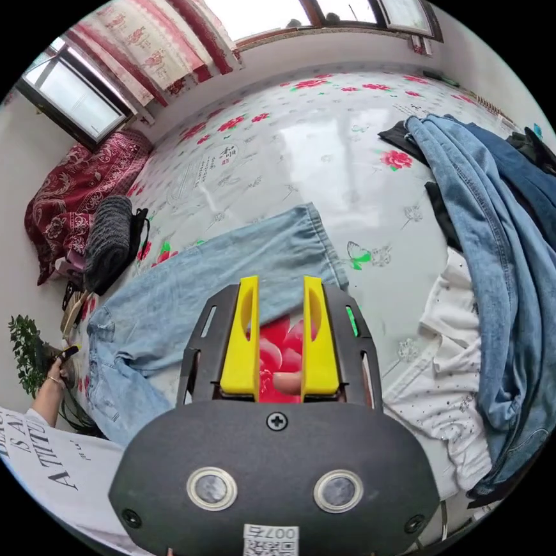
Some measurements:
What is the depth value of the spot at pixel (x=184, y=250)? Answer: 42.8cm
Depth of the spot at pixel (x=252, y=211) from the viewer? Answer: 39.5cm
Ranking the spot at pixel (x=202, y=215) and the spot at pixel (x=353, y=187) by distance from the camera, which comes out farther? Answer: the spot at pixel (x=202, y=215)
